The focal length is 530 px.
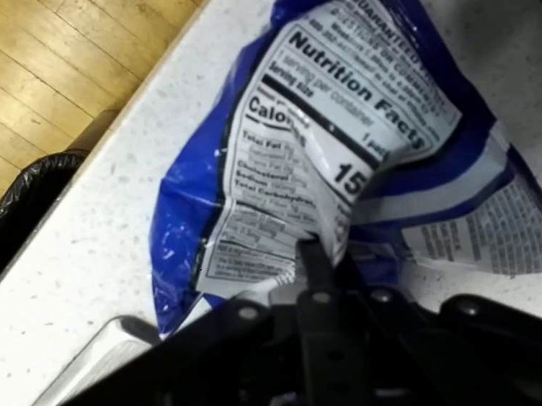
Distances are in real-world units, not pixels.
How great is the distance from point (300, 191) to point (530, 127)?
4.41 inches

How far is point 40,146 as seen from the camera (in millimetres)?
1013

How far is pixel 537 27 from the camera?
0.650 feet

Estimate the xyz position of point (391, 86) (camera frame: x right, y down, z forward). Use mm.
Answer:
(32, -31, 144)

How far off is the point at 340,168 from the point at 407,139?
0.78 inches

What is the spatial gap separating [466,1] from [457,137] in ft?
0.21

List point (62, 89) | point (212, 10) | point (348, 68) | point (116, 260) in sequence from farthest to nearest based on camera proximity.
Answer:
point (62, 89)
point (116, 260)
point (212, 10)
point (348, 68)

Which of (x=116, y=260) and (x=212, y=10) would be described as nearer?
(x=212, y=10)

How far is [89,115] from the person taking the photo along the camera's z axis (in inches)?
39.76

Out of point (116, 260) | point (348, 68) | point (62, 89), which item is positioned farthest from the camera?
point (62, 89)

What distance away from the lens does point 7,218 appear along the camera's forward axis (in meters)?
0.54

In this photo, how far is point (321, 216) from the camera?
15.3cm

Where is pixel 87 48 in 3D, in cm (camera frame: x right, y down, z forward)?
(-34.3, -28.9, 96.7)

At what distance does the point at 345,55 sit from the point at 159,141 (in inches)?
3.00

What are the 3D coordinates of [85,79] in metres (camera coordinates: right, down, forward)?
(-0.355, -0.236, 0.985)

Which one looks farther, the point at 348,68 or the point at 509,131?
the point at 509,131

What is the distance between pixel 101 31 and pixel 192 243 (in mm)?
912

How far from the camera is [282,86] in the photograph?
0.14 metres

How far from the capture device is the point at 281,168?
15.0cm

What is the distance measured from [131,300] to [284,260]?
80 millimetres

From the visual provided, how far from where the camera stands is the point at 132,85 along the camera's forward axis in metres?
1.00

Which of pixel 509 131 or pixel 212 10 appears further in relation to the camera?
pixel 509 131

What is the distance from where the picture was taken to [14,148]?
3.302 feet
